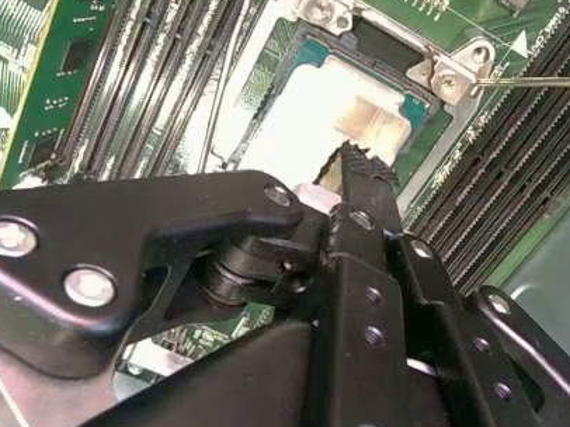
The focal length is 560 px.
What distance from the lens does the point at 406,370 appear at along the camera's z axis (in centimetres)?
7.8

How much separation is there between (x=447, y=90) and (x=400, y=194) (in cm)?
4.1

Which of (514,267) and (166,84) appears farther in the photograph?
(514,267)

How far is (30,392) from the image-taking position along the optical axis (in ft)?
0.213

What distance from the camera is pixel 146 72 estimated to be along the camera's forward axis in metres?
0.181

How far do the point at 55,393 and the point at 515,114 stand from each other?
0.161 metres

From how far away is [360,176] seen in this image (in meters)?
0.149

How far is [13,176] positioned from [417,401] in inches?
5.57

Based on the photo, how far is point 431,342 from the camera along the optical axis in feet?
0.320

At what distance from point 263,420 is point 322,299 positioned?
0.094 feet

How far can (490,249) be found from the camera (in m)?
0.205

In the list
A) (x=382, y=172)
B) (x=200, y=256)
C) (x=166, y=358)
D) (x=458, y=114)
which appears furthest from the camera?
(x=166, y=358)

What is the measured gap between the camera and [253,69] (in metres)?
0.179

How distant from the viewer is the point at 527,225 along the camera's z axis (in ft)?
0.652

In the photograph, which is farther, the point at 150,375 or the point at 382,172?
the point at 150,375

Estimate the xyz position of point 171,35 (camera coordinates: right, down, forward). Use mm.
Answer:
(-35, -55, 175)

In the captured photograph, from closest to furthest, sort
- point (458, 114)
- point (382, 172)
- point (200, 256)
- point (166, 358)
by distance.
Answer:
1. point (200, 256)
2. point (382, 172)
3. point (458, 114)
4. point (166, 358)

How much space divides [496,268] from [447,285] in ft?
0.340

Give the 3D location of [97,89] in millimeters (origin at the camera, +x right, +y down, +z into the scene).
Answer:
(-60, -40, 183)

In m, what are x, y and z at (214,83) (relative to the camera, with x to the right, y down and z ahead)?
(-0.023, -0.042, 0.182)

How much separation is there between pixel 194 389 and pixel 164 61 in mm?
134

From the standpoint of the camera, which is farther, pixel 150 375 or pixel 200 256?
pixel 150 375

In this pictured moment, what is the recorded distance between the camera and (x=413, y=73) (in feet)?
0.574
